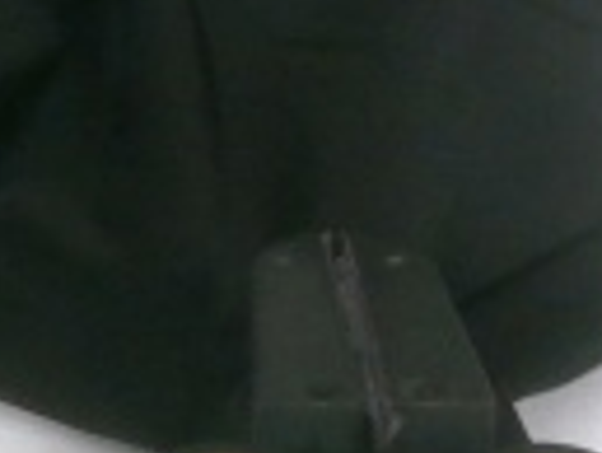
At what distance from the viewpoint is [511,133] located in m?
0.17

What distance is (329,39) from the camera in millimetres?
164

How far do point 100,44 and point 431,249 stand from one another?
6.0 cm

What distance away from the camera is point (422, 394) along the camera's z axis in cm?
8.0

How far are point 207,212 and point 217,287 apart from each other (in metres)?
0.01

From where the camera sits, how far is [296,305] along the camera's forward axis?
0.318ft

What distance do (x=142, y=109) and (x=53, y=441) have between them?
50mm

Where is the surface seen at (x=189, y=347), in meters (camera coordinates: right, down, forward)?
(-0.015, 0.016, 0.130)

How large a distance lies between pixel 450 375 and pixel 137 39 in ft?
0.30

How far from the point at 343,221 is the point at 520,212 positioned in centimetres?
3.0

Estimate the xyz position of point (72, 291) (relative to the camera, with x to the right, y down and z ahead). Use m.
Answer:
(-0.031, 0.009, 0.134)

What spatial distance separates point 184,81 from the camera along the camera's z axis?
0.15m

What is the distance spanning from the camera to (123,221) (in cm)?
14.1

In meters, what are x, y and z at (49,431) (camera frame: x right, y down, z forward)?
(-0.034, 0.028, 0.135)

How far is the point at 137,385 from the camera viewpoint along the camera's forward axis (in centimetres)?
12.9

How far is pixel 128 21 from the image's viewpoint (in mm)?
157

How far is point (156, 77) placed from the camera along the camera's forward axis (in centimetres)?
15.2

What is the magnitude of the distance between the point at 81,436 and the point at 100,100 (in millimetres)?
50
